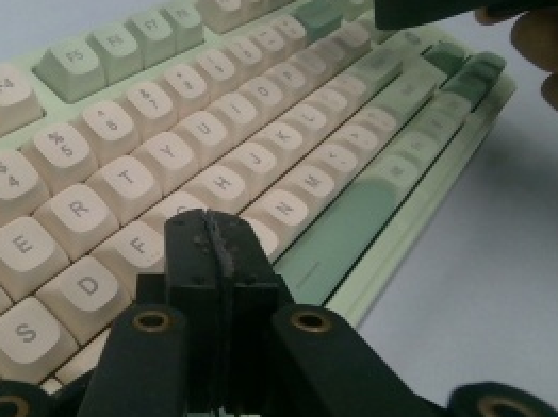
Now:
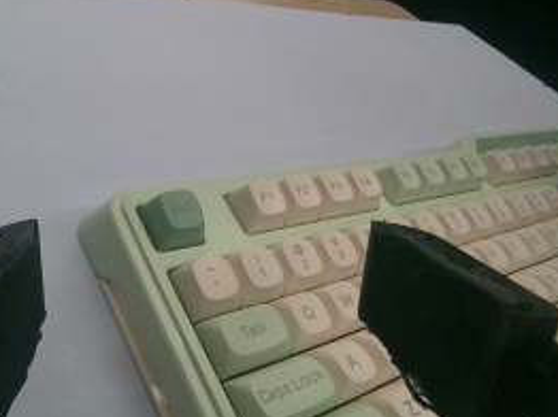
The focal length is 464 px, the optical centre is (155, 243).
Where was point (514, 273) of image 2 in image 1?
[237, 146]
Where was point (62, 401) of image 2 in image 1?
out of view
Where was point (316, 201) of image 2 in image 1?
out of view
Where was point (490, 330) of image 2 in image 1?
on the gripper
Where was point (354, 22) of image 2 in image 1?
out of view
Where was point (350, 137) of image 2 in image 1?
[63, 15]
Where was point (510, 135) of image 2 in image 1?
out of view
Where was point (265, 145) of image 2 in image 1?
out of view
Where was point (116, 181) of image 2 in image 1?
out of view
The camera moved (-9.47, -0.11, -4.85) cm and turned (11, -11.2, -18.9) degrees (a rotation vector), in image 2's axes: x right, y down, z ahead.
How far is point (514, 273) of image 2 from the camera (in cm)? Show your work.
In image 1: (237, 146)
Lens distortion: small
Corrected for the turn = (237, 146) rotated by (-11, 11.2, 18.9) degrees = (346, 280)
Disparity in x = 346 - 514 = -168 px
Pixels from centre = 346 - 155 = 191 px
Depth = (focal length * move right - pixels from centre * move ahead) / disparity = (464 * (-9.47) - 191 * (-4.85)) / (-168) = (-4394.08 - (-926.35)) / (-168) = -3467.73 / (-168) = 20.6 cm
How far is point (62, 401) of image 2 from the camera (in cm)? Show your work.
In image 1: out of view, so can't triangulate
Depth ~ 14.3 cm
